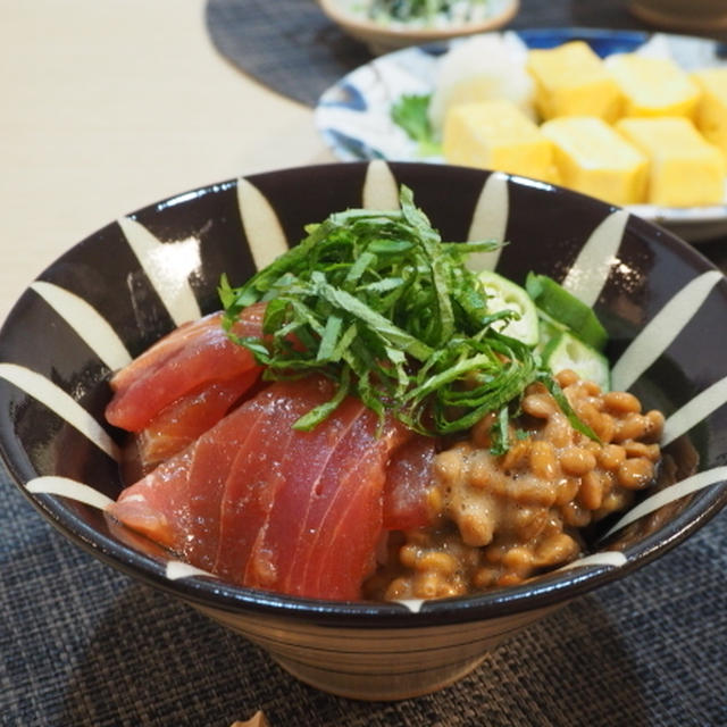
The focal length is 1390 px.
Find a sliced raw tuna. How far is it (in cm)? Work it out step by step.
Location: (275, 494)
Edge pixels: (116, 517), (384, 474)
Apparent size = sqrt((384 - 116)^2 + (517 - 474)^2) = 271 px
Actual size ≈ 6.2 cm
Distance from the camera = focal length * actual size / apparent size = 1390 * 6.2 / 271 = 31.8 cm
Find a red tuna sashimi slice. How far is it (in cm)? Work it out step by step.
Location: (269, 471)
Edge pixels: (224, 576), (312, 376)
Apparent size = sqrt((312 - 224)^2 + (576 - 376)^2) = 219 px
Actual size ≈ 5.0 cm
Distance from the camera = focal length * actual size / apparent size = 1390 * 5.0 / 219 = 31.7 cm
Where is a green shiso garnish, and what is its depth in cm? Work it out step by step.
Location: (390, 323)
Edge pixels: (223, 278), (591, 432)
Apparent size = sqrt((591 - 223)^2 + (432 - 278)^2) = 399 px
Actual size ≈ 9.5 cm
Distance from the camera = focal length * actual size / apparent size = 1390 * 9.5 / 399 = 33.1 cm
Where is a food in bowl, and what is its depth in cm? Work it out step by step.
Location: (378, 424)
Edge pixels: (115, 424), (660, 415)
Apparent size = sqrt((660 - 115)^2 + (424 - 415)^2) = 545 px
Actual size ≈ 12.7 cm
Distance from the camera = focal length * actual size / apparent size = 1390 * 12.7 / 545 = 32.4 cm
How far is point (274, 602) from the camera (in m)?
0.27
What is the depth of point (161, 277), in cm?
37.6
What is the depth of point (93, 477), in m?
0.33
